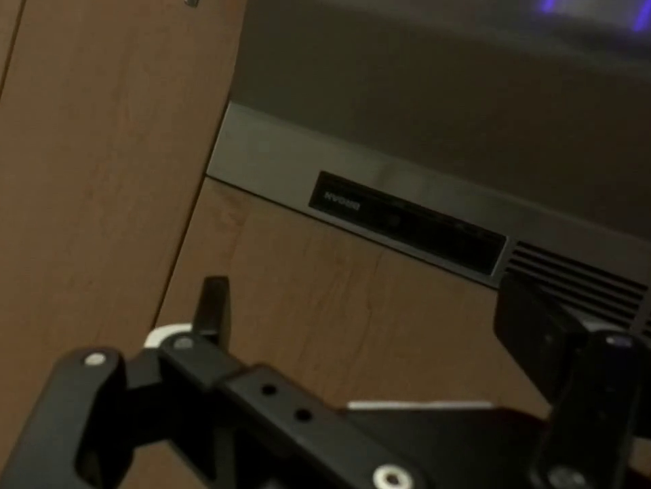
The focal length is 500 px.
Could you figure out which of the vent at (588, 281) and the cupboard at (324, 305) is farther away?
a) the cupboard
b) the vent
a)
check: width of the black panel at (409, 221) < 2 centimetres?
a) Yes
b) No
b)
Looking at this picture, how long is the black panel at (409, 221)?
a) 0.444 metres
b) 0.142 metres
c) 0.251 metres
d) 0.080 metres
b)
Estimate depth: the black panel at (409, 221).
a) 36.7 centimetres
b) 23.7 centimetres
a)
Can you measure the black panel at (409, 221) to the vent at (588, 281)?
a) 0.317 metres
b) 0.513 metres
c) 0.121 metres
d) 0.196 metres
c)
